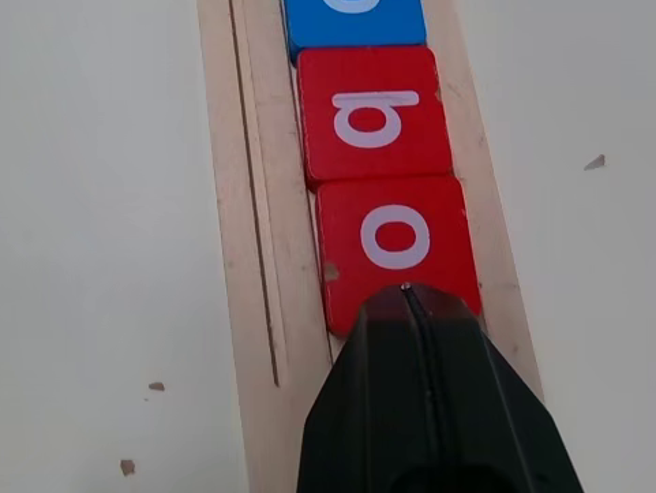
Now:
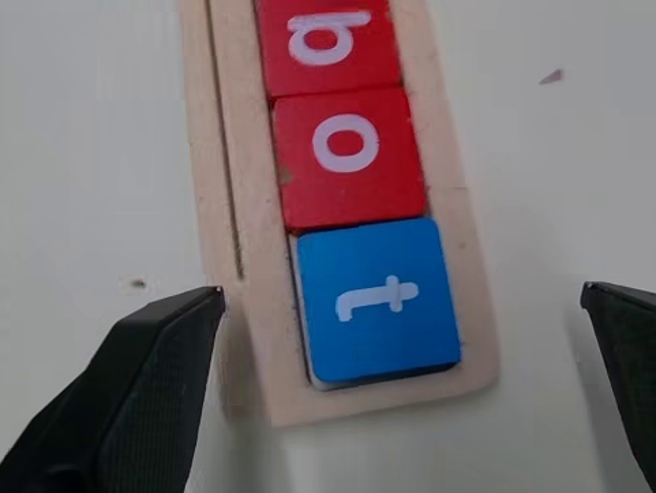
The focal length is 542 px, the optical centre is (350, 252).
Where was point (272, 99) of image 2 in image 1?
[313, 183]
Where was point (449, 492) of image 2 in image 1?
out of view
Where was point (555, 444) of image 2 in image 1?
out of view
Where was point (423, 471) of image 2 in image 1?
out of view
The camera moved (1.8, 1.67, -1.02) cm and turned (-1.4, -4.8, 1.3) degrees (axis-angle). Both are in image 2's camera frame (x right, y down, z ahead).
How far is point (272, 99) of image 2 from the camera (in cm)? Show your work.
In image 1: (313, 183)
Lens distortion: small
With the camera's turn undone = (313, 183) rotated by (1.4, 4.8, -1.3) degrees = (357, 170)
Shift in x = 357 - 272 = 85 px
Pixels from centre = 357 - 350 = 7 px
Depth = (focal length * move right - pixels from centre * move ahead) / shift = (542 * 1.8 - 7 * (-1.02)) / 85 = (975.6 - (-7.14)) / 85 = 982.74 / 85 = 11.6 cm
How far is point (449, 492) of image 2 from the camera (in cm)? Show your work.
In image 1: out of view, so can't triangulate
Depth ~ 11.8 cm
